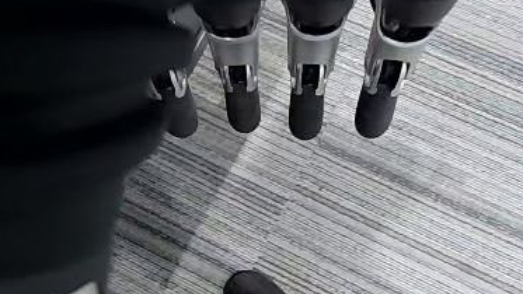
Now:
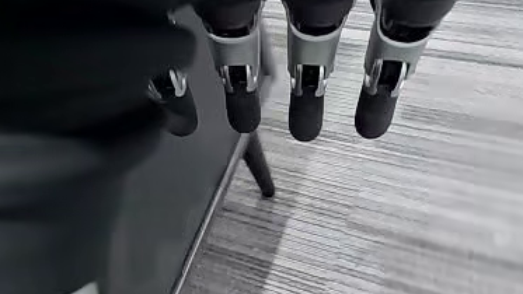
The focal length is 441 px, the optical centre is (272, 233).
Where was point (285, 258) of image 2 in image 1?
[244, 168]
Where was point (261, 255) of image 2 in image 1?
[217, 160]
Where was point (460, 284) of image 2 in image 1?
[420, 224]
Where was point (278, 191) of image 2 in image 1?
hidden
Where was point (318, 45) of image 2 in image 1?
on the gripper
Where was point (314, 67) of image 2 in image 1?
on the gripper
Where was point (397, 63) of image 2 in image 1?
on the gripper
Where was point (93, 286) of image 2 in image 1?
on the gripper
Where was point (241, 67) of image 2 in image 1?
on the gripper
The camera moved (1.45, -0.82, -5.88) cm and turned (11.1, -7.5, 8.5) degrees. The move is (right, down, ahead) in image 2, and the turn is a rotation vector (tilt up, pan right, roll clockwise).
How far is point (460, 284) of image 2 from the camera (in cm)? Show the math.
Match in image 1: (420, 224)
Lens distortion: small
Corrected for the turn = (420, 224) rotated by (-11.1, 7.5, -8.5) degrees = (493, 284)
Shift in x = 493 - 460 = 33 px
Pixels from centre = 493 - 272 = 221 px
Depth = (focal length · move right - pixels from centre · move ahead) / shift = (441 · 1.45 - 221 · (-5.88)) / 33 = (639.45 - (-1299.48)) / 33 = 1938.93 / 33 = 58.8 cm
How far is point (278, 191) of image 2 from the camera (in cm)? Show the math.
Match in image 1: hidden, so can't triangulate
Depth by eye ≈ 70.6 cm
